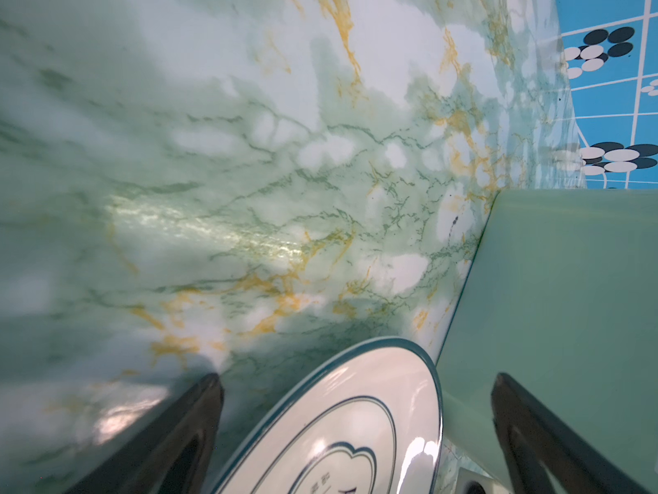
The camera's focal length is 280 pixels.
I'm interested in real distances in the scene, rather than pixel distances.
The vector from the spot at <613, 20> to the spot at <379, 478> has a length of 528 millimetres.
The estimated depth of the spot at <383, 156> from the camera is 139 millimetres.
From the lens, the spot at <243, 114> is about 92 millimetres away.
The spot at <96, 414> and the spot at <638, 86> differ in depth, and the closer of them is the spot at <96, 414>.
Measured from the camera, the spot at <374, 448> is 161 millimetres away.
The actual distance between the spot at <96, 414> and the spot at <374, 448> is close to 135 millimetres.
